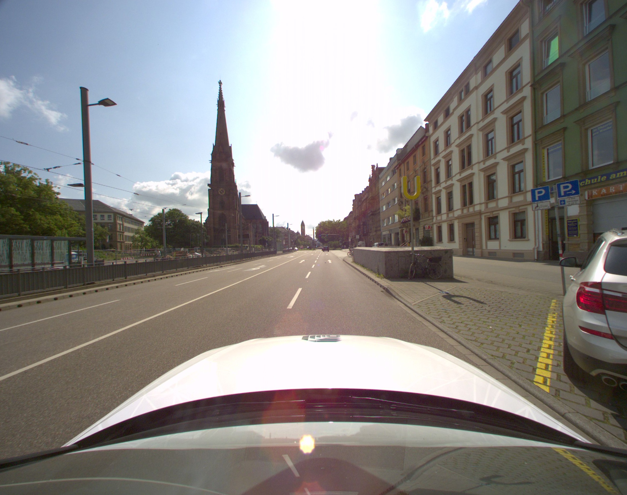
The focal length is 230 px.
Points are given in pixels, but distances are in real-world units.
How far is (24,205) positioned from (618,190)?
8585cm

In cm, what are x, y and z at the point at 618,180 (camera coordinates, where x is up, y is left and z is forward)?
(298, -1393, 1087)

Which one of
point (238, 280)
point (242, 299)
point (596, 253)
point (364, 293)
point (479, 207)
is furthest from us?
point (479, 207)

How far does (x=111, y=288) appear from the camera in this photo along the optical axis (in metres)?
10.9

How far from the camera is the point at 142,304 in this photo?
6.80 metres

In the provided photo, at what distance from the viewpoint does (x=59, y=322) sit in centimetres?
543

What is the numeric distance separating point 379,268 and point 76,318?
10705 millimetres

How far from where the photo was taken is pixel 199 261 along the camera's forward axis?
19.9 m

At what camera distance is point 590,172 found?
12152 millimetres

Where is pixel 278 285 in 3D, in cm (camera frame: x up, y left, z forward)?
(-159, 162, 969)

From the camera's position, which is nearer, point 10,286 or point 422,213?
point 10,286

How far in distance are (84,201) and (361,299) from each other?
42.4 ft

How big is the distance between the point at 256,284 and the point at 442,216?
2489 cm

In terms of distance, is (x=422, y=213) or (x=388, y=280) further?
(x=422, y=213)

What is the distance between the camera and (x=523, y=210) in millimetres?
16315

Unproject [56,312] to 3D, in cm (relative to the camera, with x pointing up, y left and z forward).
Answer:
(-183, 733, 659)

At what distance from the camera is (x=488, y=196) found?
19748mm

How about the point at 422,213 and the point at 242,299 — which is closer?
the point at 242,299

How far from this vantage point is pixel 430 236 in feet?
98.3

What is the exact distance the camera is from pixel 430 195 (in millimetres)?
29993

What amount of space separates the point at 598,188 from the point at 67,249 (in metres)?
35.7

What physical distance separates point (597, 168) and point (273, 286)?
1692 cm

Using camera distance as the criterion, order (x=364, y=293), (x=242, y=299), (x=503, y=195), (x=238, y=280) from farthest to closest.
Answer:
1. (x=503, y=195)
2. (x=238, y=280)
3. (x=364, y=293)
4. (x=242, y=299)
